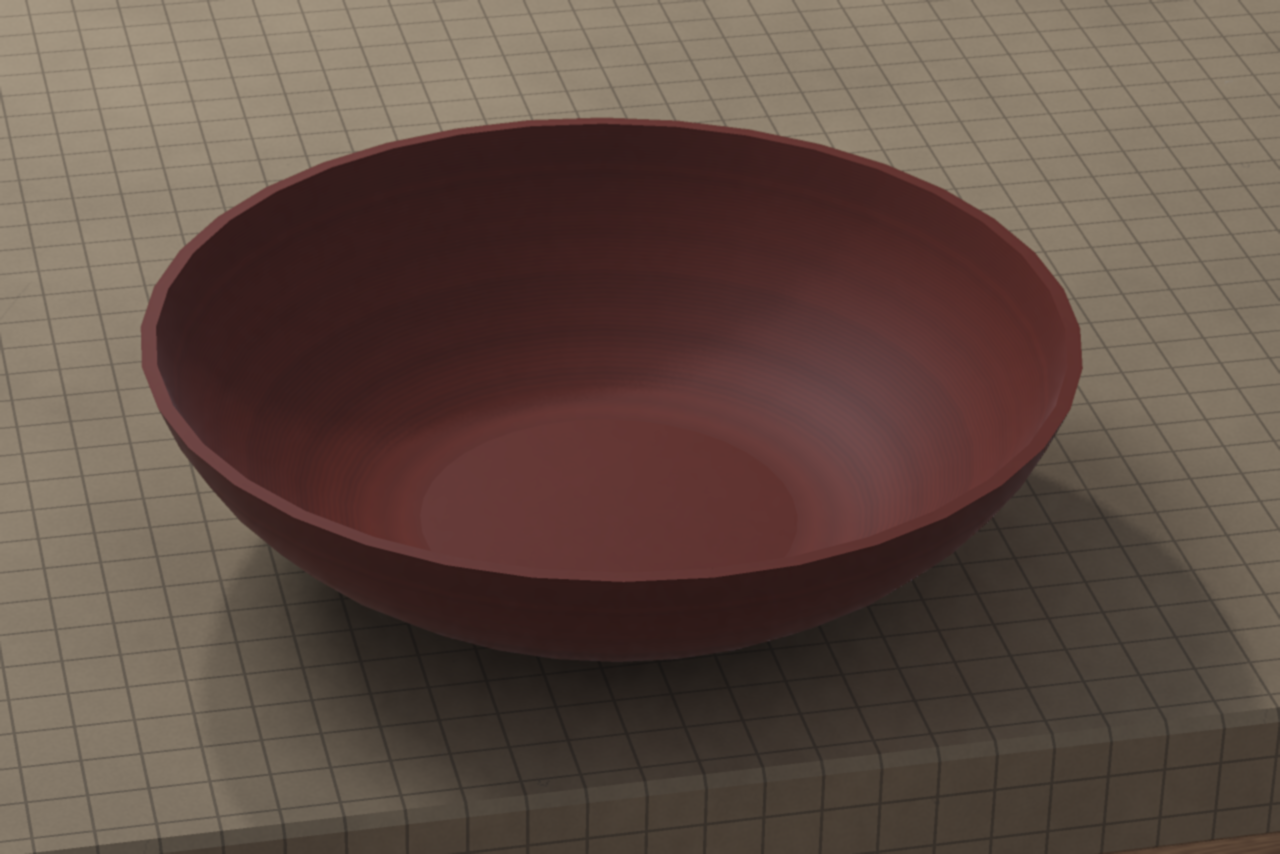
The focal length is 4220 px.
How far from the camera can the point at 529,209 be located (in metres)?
0.91

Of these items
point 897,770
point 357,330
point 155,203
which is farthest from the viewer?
point 155,203

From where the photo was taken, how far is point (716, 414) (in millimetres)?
887

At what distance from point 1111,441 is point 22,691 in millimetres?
238

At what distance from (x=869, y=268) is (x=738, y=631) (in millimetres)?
141

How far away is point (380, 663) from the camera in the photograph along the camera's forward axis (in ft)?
2.67

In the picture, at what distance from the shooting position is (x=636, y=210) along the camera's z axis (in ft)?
2.98

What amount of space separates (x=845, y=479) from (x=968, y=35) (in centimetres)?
22.8

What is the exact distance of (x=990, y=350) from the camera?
0.86m

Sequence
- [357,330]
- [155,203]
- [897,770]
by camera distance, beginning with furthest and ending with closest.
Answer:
[155,203]
[357,330]
[897,770]

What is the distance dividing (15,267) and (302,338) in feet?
0.33

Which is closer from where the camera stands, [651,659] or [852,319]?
[651,659]

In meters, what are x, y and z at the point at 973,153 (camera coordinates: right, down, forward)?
(0.079, -0.065, 1.004)

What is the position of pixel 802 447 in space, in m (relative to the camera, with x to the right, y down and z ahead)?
(0.034, 0.004, 0.876)

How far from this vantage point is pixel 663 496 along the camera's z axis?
2.821 ft

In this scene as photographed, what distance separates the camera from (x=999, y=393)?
851 millimetres

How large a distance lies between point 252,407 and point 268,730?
86 mm

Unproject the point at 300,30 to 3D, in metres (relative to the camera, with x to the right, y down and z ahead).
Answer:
(-0.085, -0.099, 1.056)

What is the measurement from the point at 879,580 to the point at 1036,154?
0.25 metres

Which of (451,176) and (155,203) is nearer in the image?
(451,176)

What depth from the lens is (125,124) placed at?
1.01m

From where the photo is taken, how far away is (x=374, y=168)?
35.20 inches
